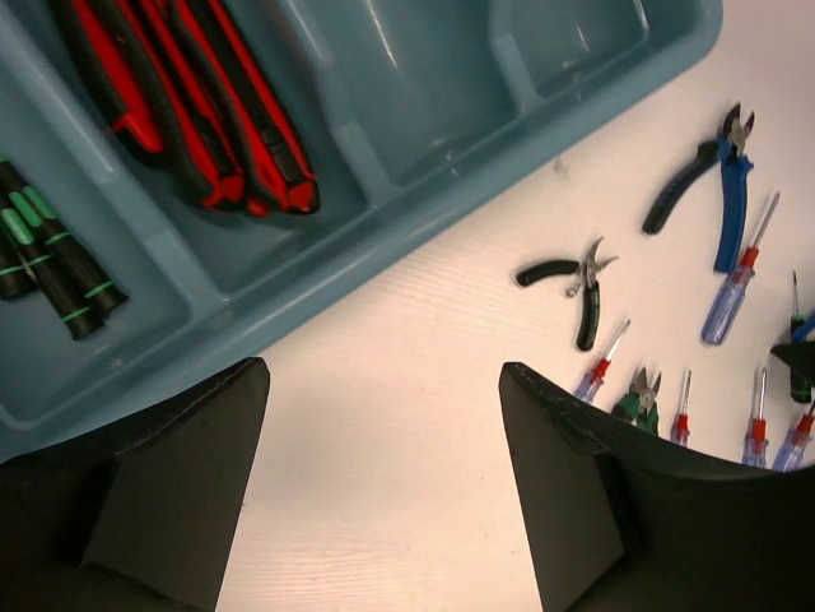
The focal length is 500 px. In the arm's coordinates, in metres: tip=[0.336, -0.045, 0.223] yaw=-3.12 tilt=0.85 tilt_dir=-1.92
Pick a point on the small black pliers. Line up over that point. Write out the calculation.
Small black pliers: pixel (576, 284)
Spot straight below the gripper: (305, 323)
Offset right in the image: about 0.245 m
Offset up in the image: about 0.013 m
Image right, in the arm's axes = (cos(yaw), sin(yaw)) = (cos(-3.12), sin(-3.12)) = (-1.000, -0.022)
Image up, in the arm's axes = (-sin(yaw), cos(yaw)) = (0.022, -1.000)
Move = offset right * image right + offset up * image up = 0.245 * (-1.000, -0.022) + 0.013 * (0.022, -1.000) = (-0.245, -0.018) m
Goal = tip + move = (0.336, -0.045) + (-0.245, -0.018) = (0.091, -0.063) m
Length of the move = sqrt((-0.245)^2 + (-0.018)^2) = 0.246 m
Lined up already (within 0.02 m)? 0.246 >= 0.02, so no
